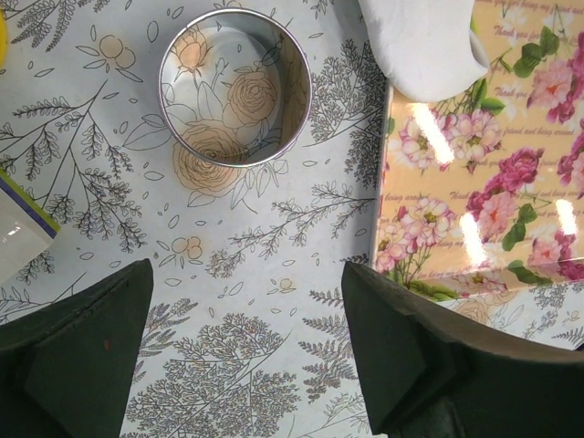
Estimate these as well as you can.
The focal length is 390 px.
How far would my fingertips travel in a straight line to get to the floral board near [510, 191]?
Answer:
approx. 22.3 cm
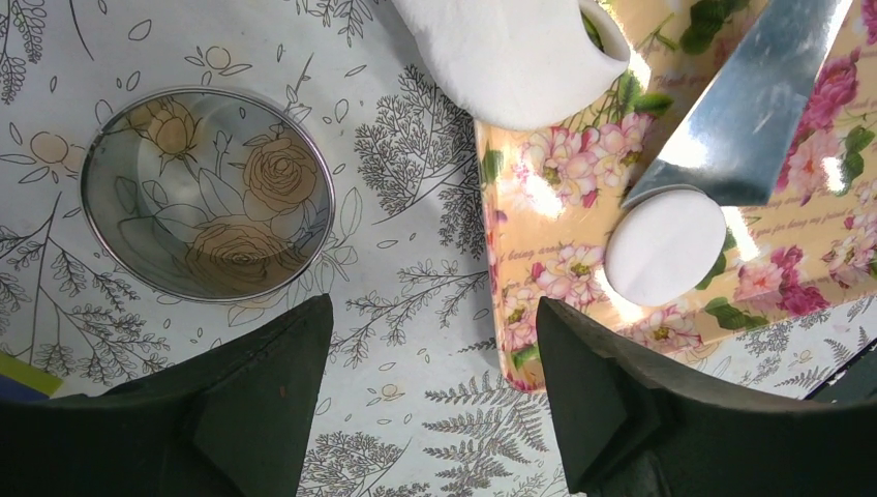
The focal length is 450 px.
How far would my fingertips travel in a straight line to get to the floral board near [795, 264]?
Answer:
approx. 23.0 cm
